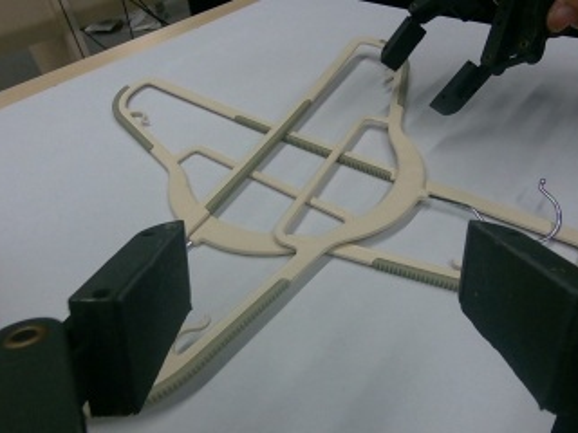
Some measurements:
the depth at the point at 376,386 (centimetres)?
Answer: Roughly 17.9 cm from the viewpoint.
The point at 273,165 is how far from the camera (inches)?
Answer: 11.9 in or so.
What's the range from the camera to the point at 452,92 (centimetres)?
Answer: About 27.8 cm.
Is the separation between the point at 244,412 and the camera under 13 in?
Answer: yes
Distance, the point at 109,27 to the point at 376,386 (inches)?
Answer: Estimated: 73.4 in.
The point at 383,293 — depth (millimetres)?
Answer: That's 215 mm.
